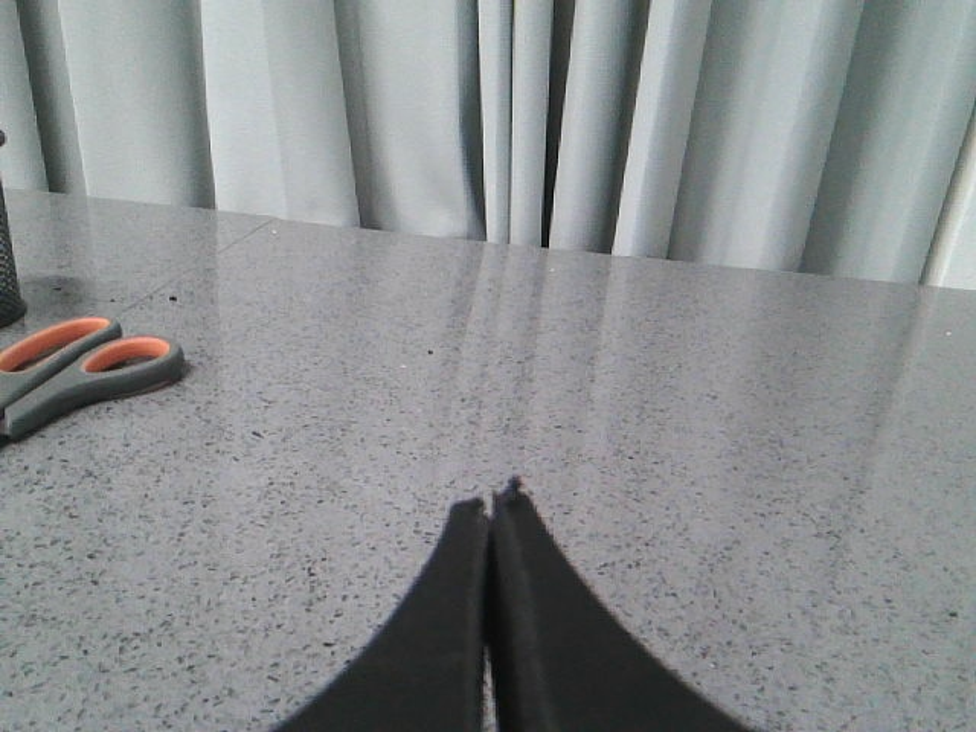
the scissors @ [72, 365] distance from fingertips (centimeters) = 29.9
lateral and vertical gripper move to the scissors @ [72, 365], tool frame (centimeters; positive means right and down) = [-19.0, 5.6]
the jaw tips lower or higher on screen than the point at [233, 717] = higher
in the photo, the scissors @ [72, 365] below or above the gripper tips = above
